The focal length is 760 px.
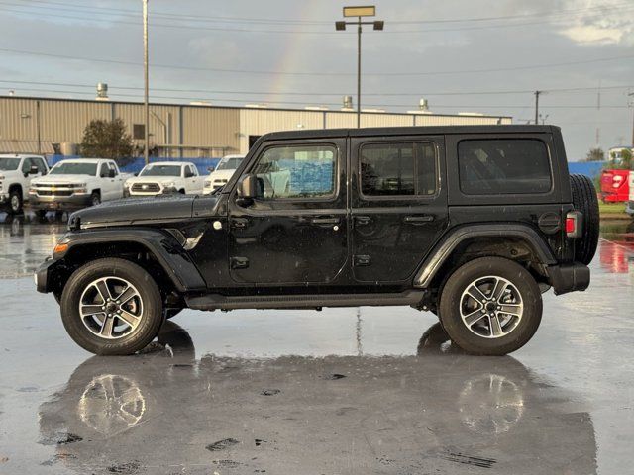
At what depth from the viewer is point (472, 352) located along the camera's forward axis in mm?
6902

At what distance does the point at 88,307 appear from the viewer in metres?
6.94

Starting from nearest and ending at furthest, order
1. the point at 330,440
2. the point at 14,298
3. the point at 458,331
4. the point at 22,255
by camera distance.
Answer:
the point at 330,440 < the point at 458,331 < the point at 14,298 < the point at 22,255

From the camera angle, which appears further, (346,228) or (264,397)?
(346,228)

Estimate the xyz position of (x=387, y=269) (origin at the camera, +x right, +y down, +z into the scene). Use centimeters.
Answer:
(64, 29, 687)

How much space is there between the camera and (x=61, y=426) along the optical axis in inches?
196

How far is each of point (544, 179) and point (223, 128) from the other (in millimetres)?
67037

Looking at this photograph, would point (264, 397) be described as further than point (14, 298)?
No

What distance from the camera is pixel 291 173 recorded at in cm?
697

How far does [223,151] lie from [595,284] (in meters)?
62.9

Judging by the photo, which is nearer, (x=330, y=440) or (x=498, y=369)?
(x=330, y=440)

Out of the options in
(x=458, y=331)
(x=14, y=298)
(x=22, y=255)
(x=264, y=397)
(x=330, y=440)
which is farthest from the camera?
(x=22, y=255)

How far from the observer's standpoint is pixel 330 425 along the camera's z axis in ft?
16.3

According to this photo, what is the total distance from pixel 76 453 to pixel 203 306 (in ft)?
8.21

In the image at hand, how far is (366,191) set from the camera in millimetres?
6895

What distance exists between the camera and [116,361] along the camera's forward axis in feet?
22.2

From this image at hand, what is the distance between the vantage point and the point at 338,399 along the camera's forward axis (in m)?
5.55

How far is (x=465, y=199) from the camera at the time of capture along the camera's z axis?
687cm

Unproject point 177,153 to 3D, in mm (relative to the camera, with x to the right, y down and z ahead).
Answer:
(-12814, -7707, 70250)

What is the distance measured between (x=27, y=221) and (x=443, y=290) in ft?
68.0

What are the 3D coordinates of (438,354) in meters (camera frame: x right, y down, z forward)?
(1.10, 1.07, 6.94)

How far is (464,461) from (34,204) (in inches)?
897

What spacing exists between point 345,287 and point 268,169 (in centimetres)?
128
